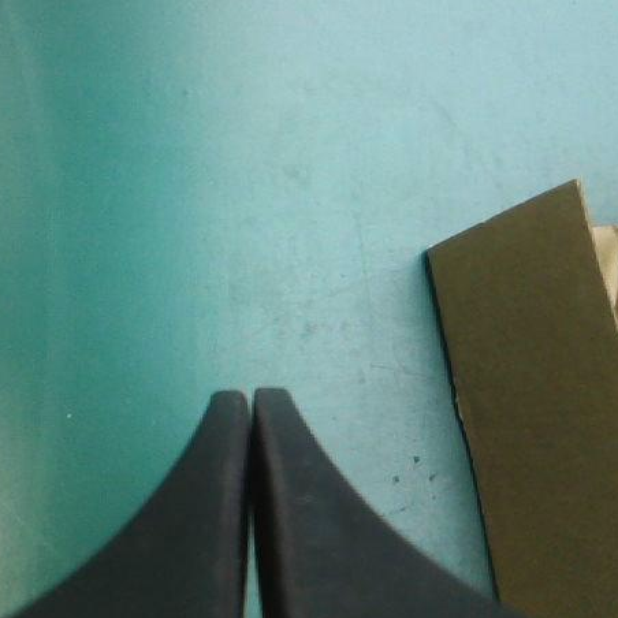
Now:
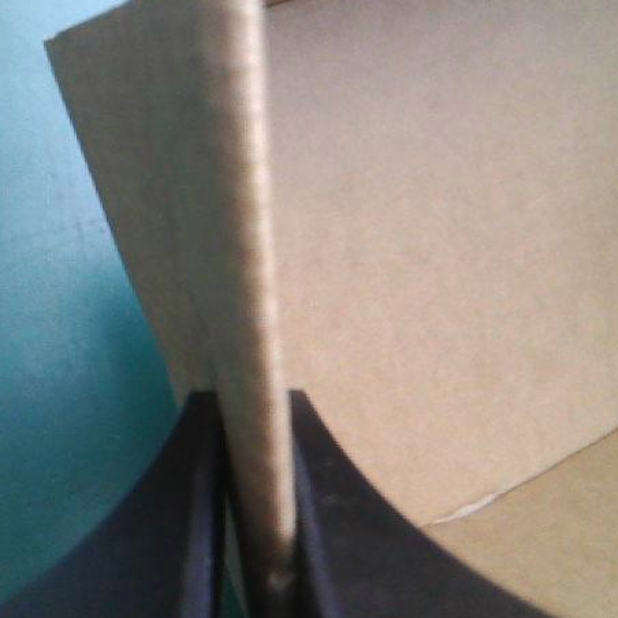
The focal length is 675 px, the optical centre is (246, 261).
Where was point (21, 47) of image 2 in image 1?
[431, 94]
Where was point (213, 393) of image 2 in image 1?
on the gripper
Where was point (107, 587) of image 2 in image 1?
on the gripper
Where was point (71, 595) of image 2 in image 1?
on the gripper
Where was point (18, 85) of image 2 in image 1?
[426, 126]
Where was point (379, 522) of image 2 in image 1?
on the gripper
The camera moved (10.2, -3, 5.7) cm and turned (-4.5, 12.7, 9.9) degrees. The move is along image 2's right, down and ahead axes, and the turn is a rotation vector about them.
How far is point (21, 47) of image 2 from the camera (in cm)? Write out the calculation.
Match in image 1: (431, 94)
Lens distortion: small
Corrected for the turn = (431, 94) rotated by (4.5, -12.7, -9.9) degrees = (245, 26)
Parallax in x = 245 − 21 = 224 px
Pixels from centre = 245 − 246 = -1 px
Depth = (focal length × move right − pixels from centre × move ahead) / parallax = (675 × 10.2 − (-1) × 5.7) / 224 = (6885 − (-5.7)) / 224 = 6890.7 / 224 = 30.8 cm
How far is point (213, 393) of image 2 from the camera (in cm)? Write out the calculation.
Match in image 1: it moves with the camera, so can't triangulate
Depth ≈ 11.3 cm
